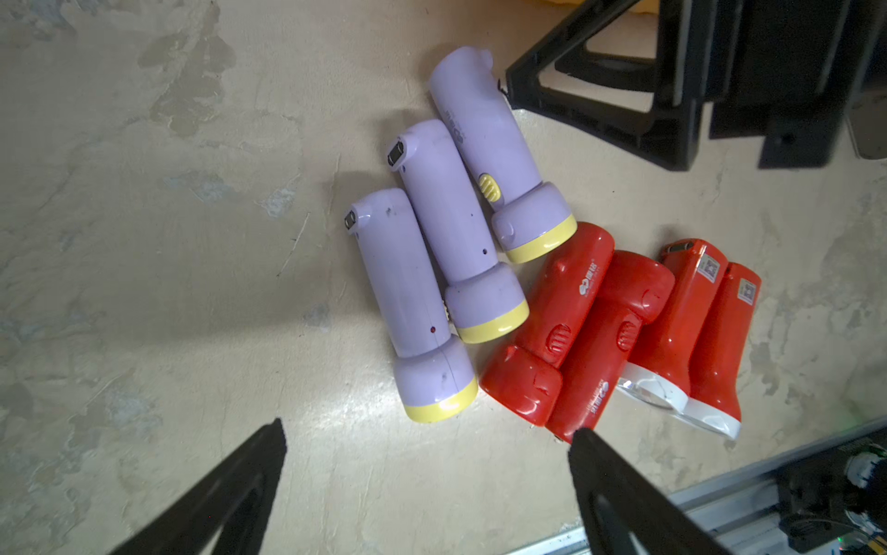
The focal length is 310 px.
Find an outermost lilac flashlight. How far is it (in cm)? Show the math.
Position in the image: (534, 222)
Edges: (447, 55), (547, 251)
Span in the image = sqrt((547 - 447)^2 + (251 - 55)^2) = 220 px
True span: about 11.9 cm
Depth = focal length * true span / span in the image = 310 * 11.9 / 220 = 16.8 cm
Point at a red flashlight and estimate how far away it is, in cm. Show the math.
Position in the image: (522, 376)
Edges: (509, 409), (589, 223)
Span in the image = sqrt((589 - 509)^2 + (409 - 223)^2) = 202 px
True span: about 11.8 cm
Depth = focal length * true span / span in the image = 310 * 11.8 / 202 = 18.1 cm
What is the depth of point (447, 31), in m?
0.206
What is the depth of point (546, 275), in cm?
19.8
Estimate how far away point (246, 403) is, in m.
0.180
